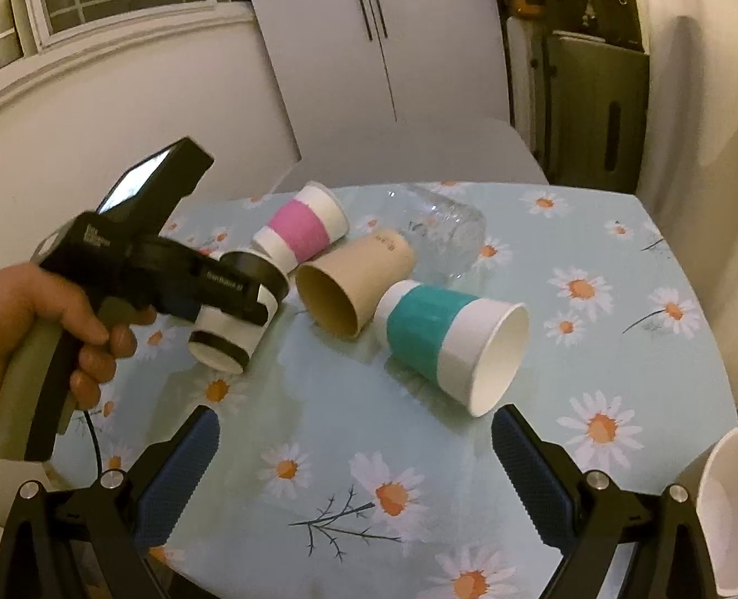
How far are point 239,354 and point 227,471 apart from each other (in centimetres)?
9.2

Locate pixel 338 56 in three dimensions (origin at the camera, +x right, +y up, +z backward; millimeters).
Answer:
(-115, 1041, -1169)

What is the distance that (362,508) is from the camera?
0.583 ft

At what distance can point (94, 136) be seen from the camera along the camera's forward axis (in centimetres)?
56.9

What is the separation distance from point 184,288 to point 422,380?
0.17 meters

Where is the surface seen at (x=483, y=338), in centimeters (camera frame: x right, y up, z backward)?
(6.0, -2.0, -17.2)

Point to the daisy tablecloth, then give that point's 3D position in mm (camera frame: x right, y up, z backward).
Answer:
[606, 292], at (218, 9, -256)

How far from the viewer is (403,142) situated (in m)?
0.70

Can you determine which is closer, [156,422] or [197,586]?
[197,586]

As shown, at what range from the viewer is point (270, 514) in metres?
0.18

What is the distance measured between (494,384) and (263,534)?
17.8cm

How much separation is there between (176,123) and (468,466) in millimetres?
1150

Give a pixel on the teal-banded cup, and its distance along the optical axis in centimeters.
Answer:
(454, 342), 18.2 centimeters

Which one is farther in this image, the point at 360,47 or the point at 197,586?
the point at 360,47

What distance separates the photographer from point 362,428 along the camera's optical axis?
0.22 metres

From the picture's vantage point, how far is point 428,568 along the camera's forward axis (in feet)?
0.47

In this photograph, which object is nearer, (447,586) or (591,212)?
(447,586)

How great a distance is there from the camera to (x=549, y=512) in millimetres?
66

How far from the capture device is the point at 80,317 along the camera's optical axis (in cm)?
12.1
